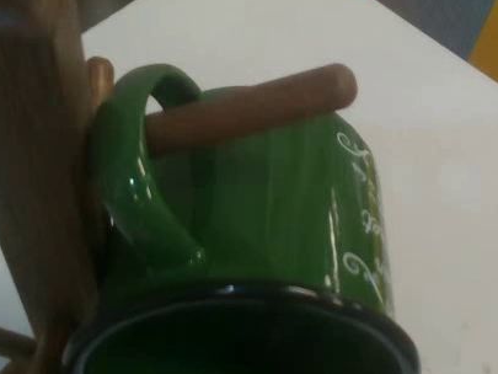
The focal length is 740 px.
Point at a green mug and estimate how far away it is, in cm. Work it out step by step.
Pixel: (287, 223)
Edge pixels: (107, 250), (388, 283)
Apparent size = √((388 - 107)² + (283 - 250)²) = 283 px
Actual size ≈ 7.3 cm
Depth = focal length · actual size / apparent size = 740 · 7.3 / 283 = 19.1 cm
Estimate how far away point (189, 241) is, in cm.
16.9
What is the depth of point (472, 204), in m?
0.526
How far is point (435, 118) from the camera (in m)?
0.560
